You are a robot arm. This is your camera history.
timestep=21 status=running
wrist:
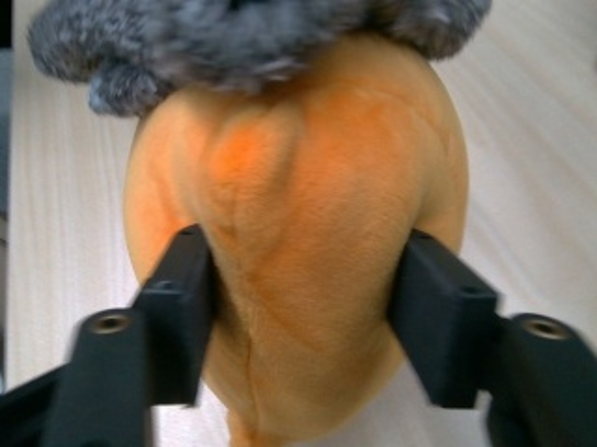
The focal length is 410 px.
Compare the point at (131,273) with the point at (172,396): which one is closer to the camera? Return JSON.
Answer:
{"result": "point at (172,396)"}
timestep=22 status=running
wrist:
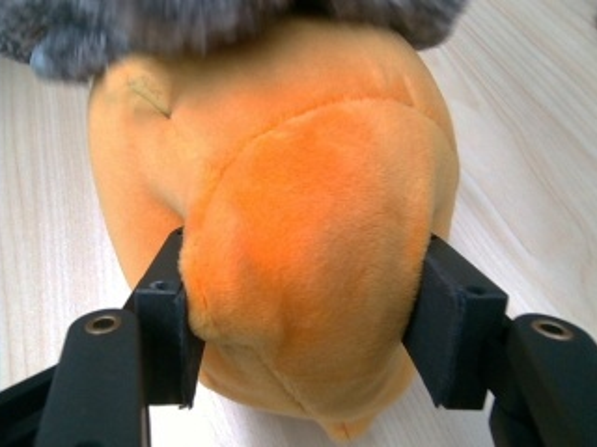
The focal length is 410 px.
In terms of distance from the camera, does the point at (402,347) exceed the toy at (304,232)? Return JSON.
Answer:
{"result": true}
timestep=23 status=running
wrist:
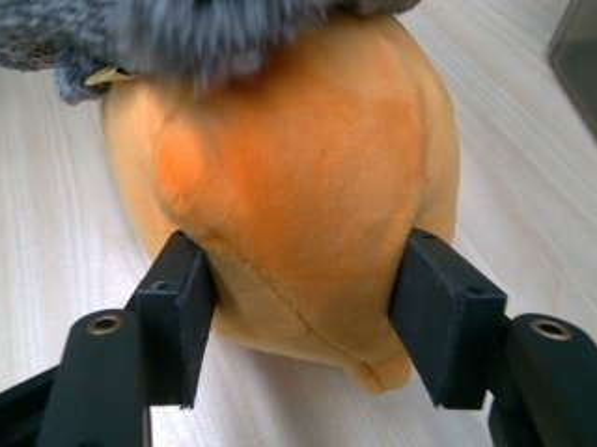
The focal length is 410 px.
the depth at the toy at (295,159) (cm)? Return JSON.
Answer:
{"result_cm": 8.0}
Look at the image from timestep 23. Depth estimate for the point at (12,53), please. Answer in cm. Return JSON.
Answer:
{"result_cm": 10.7}
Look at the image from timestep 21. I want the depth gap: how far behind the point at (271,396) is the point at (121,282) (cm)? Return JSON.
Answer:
{"result_cm": 9.6}
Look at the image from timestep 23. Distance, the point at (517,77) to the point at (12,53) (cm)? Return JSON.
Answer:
{"result_cm": 27.3}
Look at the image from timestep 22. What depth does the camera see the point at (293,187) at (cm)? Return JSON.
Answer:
{"result_cm": 7.2}
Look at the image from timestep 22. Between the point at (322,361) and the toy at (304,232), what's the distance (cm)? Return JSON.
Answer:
{"result_cm": 2.8}
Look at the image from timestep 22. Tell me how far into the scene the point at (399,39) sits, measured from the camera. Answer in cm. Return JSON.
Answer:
{"result_cm": 8.9}
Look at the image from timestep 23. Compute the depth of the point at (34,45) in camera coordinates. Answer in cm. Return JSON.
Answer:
{"result_cm": 10.4}
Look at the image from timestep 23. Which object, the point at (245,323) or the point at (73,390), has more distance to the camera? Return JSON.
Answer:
{"result": "point at (245,323)"}
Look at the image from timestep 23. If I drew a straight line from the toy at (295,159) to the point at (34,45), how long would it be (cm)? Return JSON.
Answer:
{"result_cm": 8.3}
